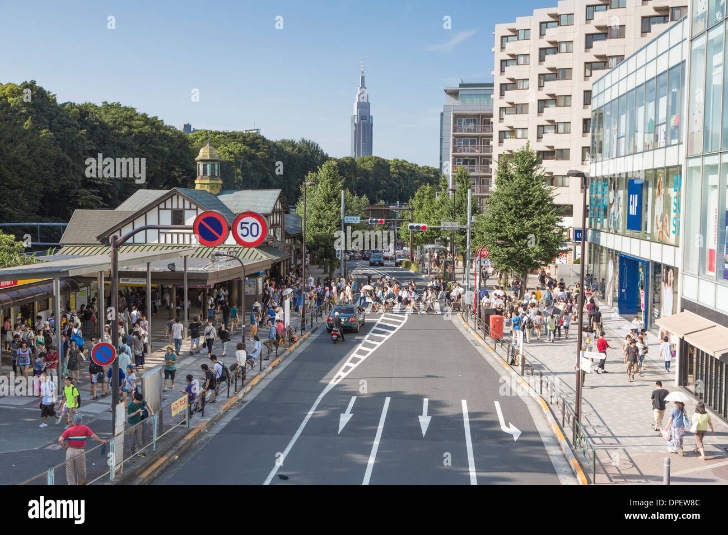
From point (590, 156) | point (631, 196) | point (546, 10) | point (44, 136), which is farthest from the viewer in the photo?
point (546, 10)

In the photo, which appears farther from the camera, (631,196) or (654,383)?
(631,196)

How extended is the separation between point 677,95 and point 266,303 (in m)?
23.7

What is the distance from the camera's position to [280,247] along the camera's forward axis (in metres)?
49.6

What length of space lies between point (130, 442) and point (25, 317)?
16688 mm

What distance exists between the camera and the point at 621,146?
1379 inches

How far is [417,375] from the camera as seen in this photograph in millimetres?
23391

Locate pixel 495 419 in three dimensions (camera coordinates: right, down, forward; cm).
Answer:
(375, 436, 1811)

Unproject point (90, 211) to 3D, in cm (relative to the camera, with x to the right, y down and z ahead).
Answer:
(-1928, -393, 4472)

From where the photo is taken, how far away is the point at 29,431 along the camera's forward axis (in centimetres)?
1616

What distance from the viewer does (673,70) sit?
27453 mm

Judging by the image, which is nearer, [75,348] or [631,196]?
[75,348]

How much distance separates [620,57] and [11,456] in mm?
60224

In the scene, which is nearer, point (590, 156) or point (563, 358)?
point (563, 358)

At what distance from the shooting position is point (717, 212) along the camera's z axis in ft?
63.2

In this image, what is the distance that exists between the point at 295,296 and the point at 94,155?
1562 inches

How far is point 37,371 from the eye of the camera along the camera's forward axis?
19.3 metres

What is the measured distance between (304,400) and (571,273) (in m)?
37.7

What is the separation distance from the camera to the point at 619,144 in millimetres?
35344

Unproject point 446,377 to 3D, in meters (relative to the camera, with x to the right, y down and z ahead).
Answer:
(2.99, 4.02, 23.16)

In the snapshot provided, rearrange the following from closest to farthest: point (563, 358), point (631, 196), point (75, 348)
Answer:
point (75, 348)
point (563, 358)
point (631, 196)

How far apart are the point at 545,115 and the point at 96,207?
153 feet

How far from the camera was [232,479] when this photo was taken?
1334 cm
